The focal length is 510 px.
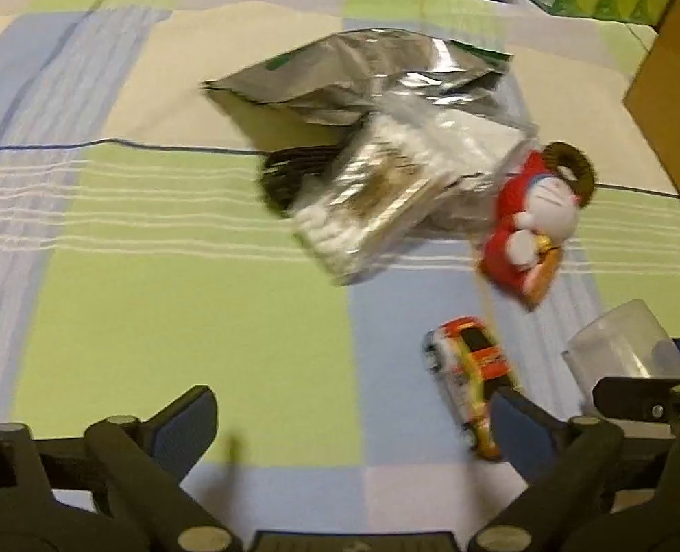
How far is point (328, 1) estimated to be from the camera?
15.66 inches

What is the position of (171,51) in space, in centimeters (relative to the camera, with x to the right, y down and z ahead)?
(-12.1, -15.9, 32.6)

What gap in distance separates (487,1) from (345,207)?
0.367 metres

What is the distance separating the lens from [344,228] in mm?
233

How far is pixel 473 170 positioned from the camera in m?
0.242

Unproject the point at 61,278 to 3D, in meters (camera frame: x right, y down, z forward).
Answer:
(-0.132, 0.001, 0.218)

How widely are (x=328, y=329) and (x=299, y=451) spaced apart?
2.28 inches

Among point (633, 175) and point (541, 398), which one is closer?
point (541, 398)

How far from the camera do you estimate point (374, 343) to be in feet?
0.742

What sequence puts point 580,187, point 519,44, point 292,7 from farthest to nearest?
point 519,44, point 292,7, point 580,187

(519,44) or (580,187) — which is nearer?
(580,187)

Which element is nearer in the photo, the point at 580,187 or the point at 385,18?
the point at 580,187

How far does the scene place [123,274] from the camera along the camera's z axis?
225 mm

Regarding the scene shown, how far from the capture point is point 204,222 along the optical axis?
249 mm

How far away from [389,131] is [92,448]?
0.671 ft

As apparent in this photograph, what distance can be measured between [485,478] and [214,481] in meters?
0.110

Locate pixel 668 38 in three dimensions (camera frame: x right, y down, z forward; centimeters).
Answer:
(26.6, -19.4, 32.1)

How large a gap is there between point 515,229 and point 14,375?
0.241 metres

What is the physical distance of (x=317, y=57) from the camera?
0.276 m

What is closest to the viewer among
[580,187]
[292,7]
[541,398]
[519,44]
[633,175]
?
[541,398]

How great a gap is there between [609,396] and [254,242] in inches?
7.05

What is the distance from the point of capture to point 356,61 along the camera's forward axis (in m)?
0.288

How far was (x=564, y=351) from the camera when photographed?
23.7 cm
